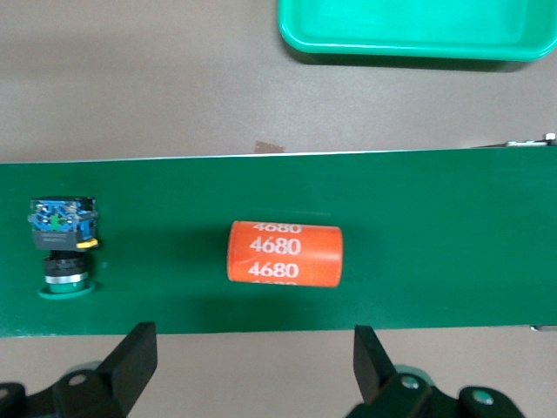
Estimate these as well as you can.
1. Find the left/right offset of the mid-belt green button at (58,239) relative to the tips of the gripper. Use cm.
left 16cm
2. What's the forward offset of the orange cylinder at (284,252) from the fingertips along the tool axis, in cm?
7cm
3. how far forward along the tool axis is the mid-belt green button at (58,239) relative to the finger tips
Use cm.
10cm
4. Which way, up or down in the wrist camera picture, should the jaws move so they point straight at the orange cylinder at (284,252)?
up
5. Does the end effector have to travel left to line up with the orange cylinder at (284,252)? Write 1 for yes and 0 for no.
0
